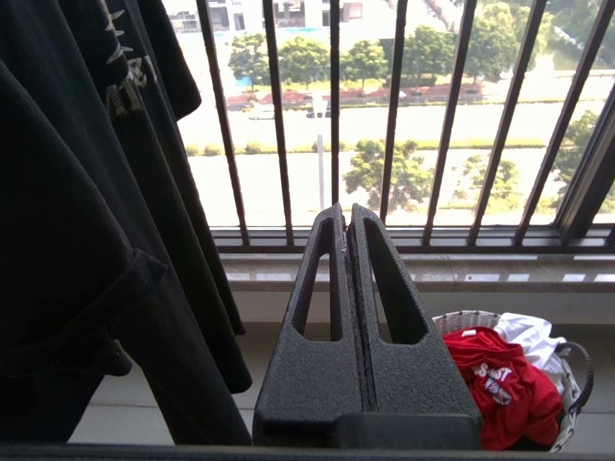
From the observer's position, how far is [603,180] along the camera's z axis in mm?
1040

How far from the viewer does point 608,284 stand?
1117 millimetres

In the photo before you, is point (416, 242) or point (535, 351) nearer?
point (535, 351)

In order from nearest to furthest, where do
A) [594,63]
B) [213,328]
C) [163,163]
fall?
[163,163]
[213,328]
[594,63]

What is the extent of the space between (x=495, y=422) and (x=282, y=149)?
28.71 inches

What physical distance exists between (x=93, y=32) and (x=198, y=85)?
2.128 feet

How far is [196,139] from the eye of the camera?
1.019 m

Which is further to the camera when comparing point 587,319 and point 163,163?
point 587,319

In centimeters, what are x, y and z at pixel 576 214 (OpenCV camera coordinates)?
(72.6, -4.2, 111.4)

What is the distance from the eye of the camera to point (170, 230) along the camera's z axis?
0.419 meters

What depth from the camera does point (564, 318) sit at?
123.4 centimetres

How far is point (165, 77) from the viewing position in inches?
21.14

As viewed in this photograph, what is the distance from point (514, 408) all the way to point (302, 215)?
0.689m

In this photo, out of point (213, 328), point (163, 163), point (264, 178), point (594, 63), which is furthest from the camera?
point (264, 178)

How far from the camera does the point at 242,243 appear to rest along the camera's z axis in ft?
3.935

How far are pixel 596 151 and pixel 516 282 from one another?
0.383m

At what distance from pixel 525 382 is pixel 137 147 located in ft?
2.576

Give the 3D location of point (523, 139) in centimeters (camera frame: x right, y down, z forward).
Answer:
(51.3, -21.8, 98.9)

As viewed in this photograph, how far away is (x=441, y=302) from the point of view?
1.196m

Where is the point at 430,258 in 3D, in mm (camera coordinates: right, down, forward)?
(354, 82, 1202)

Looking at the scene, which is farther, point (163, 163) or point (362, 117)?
point (362, 117)

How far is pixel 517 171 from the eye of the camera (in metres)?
1.058

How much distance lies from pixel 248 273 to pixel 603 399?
1065 mm
